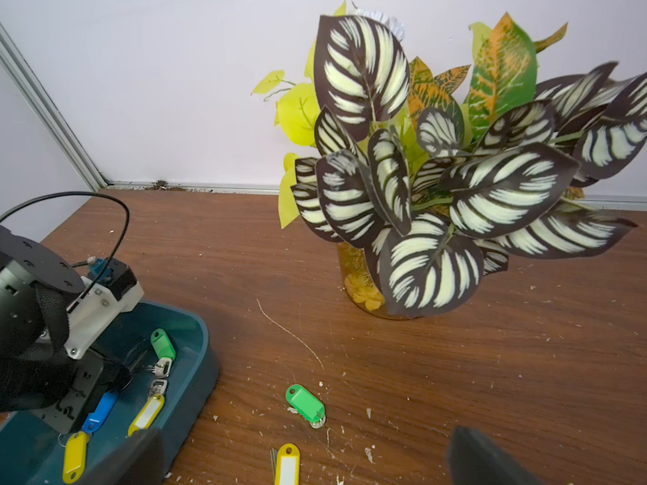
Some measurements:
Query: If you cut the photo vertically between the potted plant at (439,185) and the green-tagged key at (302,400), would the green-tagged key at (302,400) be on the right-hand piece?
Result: no
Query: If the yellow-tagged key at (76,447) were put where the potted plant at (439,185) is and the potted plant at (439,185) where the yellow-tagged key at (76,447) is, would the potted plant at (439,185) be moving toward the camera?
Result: no
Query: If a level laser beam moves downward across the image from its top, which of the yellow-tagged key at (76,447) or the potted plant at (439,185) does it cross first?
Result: the potted plant
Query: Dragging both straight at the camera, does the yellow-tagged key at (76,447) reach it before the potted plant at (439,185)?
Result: no
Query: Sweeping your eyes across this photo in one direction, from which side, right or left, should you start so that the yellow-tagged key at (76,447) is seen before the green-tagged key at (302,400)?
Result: left
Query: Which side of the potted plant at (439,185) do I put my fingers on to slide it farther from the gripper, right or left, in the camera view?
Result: left
